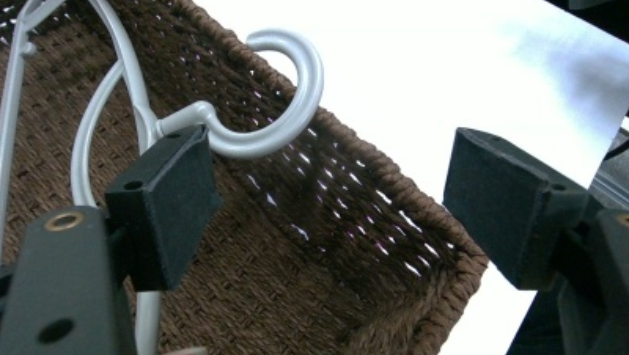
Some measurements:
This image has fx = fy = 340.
Q: Along the viewing direction, how far away is the point at <308, 219>, in cm? Round it.
A: About 21 cm.
Q: Estimate depth: the point at <198, 327>. Report lengths in cm. Round it.
A: About 20 cm.
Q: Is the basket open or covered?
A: Open
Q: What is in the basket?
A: A white plastic hanger
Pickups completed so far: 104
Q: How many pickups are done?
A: 104 pickups have been completed.
Q: how far between the basket near <308, 252> and the point at <181, 252>
Report lengths in cm. Round it.
A: About 15 cm.
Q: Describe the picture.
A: A gripper with dark jaws is over a brown woven basket holding a white plastic hanger, with a white surface beside it.
